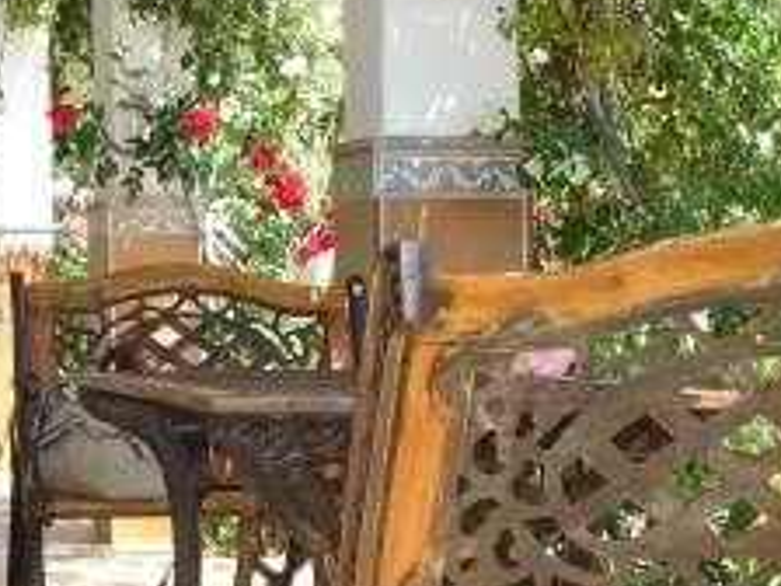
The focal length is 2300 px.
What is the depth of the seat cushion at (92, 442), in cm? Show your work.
Edge pixels: (37, 462), (157, 462)
True size ≈ 20.9 cm
Apparent size = 157 - 37 = 120 px
Depth = focal length × true size / apparent size = 2300 × 20.9 / 120 = 400.6 cm
